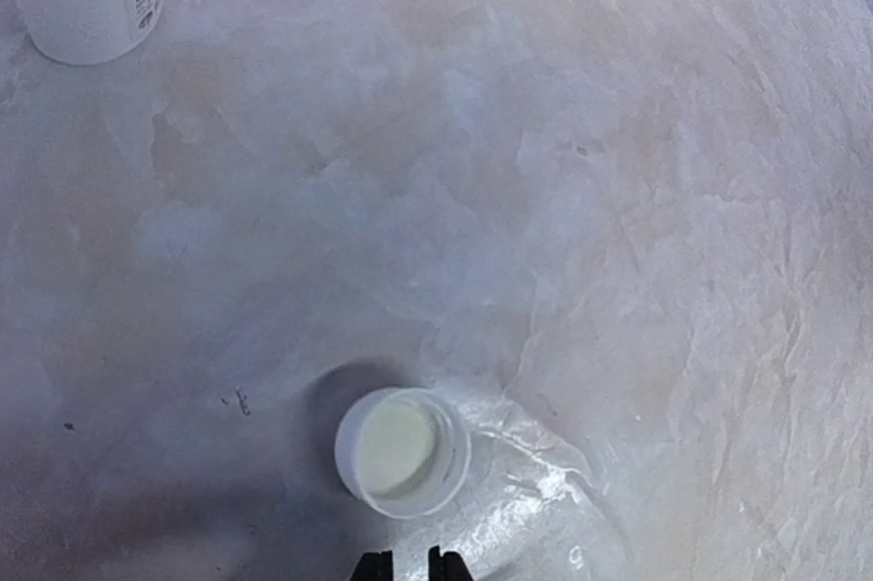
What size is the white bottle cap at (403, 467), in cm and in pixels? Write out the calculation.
True size ≈ 2.9 cm
Opposite edges: (403, 389), (403, 518)
Apparent size = 518 - 389 = 129 px
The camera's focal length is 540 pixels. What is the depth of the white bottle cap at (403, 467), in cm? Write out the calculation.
Depth = focal length × true size / apparent size = 540 × 2.9 / 129 = 12.1 cm
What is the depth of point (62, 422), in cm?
9.1
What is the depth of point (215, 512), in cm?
9.9
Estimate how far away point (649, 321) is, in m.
0.140
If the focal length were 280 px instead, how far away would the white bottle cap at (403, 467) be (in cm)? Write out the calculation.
Depth = focal length × true size / apparent size = 280 × 2.9 / 129 = 6.3 cm
